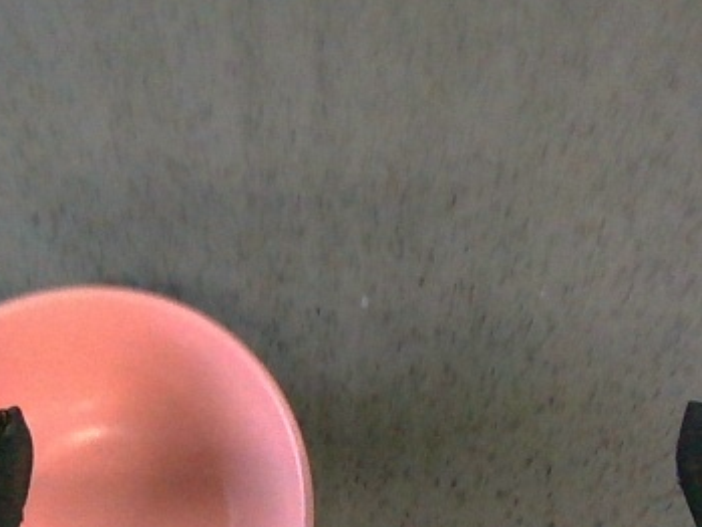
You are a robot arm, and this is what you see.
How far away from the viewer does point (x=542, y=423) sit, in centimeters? 27.8 centimeters.
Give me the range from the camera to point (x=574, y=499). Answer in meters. 0.265 meters.
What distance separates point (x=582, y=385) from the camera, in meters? 0.286 meters.
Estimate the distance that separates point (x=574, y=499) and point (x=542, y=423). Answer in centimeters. 2.6 centimeters.
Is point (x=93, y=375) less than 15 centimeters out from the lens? No.
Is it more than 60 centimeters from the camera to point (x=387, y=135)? No.
